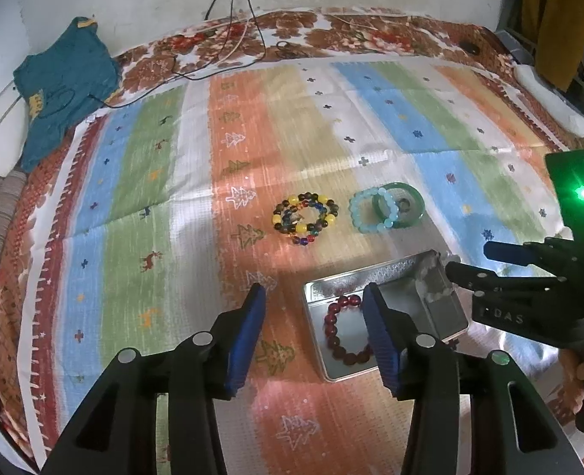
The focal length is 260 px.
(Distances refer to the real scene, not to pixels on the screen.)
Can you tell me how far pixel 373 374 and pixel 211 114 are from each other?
510mm

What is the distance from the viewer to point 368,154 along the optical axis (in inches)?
15.39

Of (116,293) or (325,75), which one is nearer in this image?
(116,293)

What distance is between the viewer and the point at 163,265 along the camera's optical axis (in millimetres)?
309

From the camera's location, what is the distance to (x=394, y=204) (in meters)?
0.329

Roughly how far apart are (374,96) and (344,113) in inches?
4.35

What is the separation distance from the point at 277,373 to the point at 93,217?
1.248ft

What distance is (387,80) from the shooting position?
1.748 ft

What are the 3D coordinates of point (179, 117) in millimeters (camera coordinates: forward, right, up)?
(469, -238, 242)

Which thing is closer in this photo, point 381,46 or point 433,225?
point 433,225

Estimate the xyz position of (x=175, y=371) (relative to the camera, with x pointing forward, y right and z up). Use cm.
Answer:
(6.3, -3.4, -3.8)

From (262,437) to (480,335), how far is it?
262mm

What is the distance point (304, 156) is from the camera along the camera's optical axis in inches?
15.64

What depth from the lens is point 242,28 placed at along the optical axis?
67.1 cm

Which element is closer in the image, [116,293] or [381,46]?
[116,293]

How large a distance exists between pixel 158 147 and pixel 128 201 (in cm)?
12.5

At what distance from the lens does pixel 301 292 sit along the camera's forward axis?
292 millimetres

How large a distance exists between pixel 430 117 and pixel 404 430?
1.789ft

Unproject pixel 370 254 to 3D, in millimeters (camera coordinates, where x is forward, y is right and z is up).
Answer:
(313, 96, -22)

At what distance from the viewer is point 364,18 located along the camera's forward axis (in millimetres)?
678

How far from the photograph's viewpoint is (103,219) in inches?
13.78

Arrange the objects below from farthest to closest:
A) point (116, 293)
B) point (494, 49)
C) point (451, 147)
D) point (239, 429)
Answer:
point (494, 49)
point (451, 147)
point (116, 293)
point (239, 429)

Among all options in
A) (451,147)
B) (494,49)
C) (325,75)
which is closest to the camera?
(451,147)
